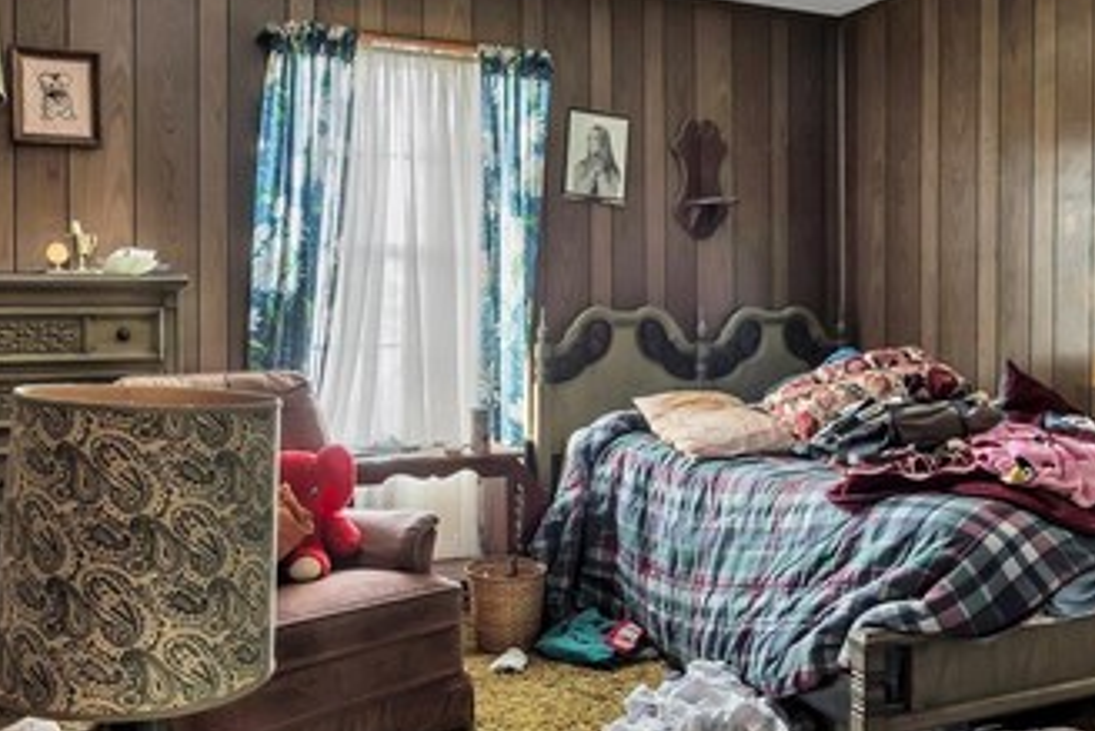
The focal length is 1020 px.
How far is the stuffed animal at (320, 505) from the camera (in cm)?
276.8
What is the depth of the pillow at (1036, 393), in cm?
340.6
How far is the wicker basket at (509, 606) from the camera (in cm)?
343.2
